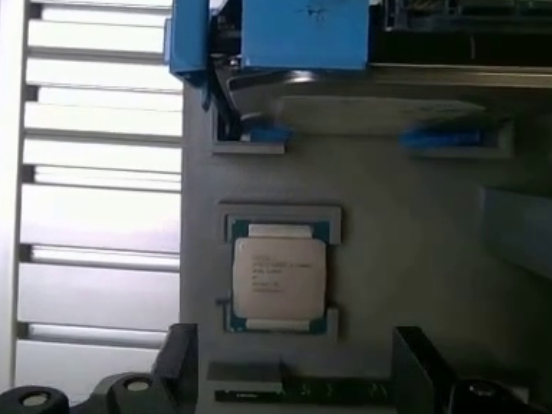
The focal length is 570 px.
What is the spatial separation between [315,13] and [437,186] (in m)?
0.175

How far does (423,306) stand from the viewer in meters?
0.278

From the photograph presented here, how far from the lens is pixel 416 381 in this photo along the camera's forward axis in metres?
0.126

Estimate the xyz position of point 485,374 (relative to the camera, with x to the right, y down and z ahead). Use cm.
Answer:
(10.1, 8.1, 28.2)

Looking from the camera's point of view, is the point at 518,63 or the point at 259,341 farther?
the point at 259,341

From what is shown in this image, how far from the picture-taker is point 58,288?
27.9 centimetres

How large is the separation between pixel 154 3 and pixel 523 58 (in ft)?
0.642

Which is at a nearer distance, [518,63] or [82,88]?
[518,63]

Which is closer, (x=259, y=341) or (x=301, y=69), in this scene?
(x=301, y=69)

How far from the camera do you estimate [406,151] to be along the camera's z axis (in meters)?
0.270

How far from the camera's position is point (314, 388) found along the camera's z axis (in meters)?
0.269

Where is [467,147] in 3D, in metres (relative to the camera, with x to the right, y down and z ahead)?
(0.082, -0.026, 0.246)

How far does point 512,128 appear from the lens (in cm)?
23.2

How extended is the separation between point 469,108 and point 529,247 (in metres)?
0.086

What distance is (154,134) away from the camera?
0.273 m

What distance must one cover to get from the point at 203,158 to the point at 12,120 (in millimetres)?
97

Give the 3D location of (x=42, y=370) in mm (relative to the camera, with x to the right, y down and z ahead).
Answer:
(-118, 82, 283)

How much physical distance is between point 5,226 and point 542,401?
277 mm

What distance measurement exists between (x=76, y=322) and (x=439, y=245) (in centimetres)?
18.2

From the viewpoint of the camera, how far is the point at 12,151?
0.891 feet

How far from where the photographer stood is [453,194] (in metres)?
0.272
